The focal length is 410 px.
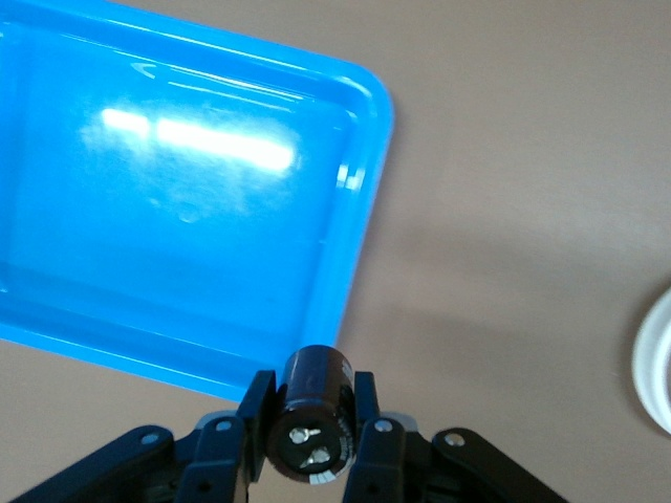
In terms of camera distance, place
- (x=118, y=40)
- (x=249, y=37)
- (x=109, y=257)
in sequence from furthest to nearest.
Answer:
1. (x=109, y=257)
2. (x=118, y=40)
3. (x=249, y=37)

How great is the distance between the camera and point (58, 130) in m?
0.320

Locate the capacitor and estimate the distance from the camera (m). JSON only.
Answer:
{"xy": [311, 414], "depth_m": 0.124}

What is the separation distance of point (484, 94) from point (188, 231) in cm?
25.4

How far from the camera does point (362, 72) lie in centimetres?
27.8

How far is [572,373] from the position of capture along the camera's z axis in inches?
13.18

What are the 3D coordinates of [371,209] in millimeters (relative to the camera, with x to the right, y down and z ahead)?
(26, -37, 321)

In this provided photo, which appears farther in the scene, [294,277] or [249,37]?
[294,277]

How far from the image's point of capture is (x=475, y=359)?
0.336 meters

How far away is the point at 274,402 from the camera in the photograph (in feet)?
0.495

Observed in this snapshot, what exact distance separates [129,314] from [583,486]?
1.371 ft

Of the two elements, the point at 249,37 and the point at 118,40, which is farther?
the point at 118,40

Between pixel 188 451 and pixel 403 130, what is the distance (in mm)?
264

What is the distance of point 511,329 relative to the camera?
331 millimetres

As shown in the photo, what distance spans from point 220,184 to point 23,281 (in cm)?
19.1

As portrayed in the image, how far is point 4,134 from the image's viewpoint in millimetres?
322

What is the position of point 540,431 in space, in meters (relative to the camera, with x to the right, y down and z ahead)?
(0.172, 0.150, 0.344)

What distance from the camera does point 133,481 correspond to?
100mm
